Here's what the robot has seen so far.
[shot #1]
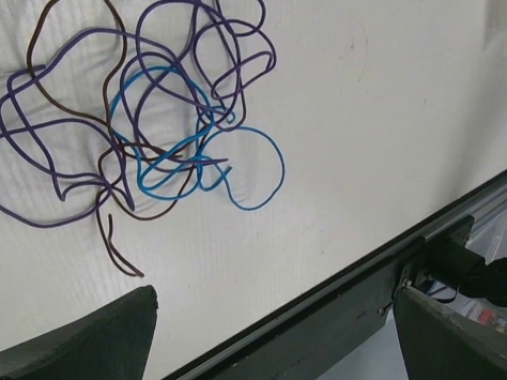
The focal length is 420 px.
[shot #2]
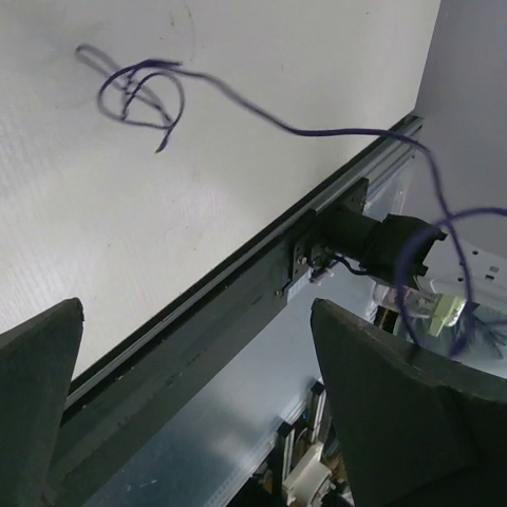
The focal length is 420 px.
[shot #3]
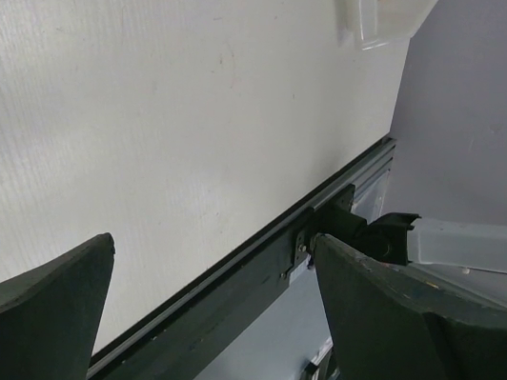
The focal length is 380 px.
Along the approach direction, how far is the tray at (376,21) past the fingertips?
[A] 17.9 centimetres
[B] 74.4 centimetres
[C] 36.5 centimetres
[C] 36.5 centimetres
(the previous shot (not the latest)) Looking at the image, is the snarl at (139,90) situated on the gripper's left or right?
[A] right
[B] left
[B] left
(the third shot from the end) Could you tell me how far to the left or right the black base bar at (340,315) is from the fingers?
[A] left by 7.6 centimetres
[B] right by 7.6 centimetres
[B] right by 7.6 centimetres
